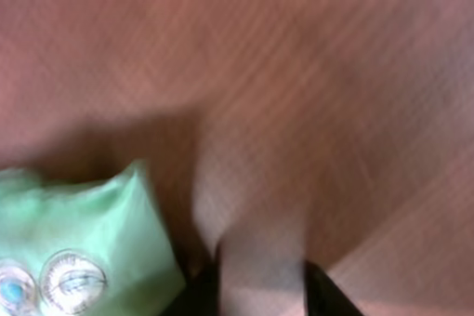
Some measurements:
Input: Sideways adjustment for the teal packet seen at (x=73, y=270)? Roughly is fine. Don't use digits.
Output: fifty-seven millimetres left
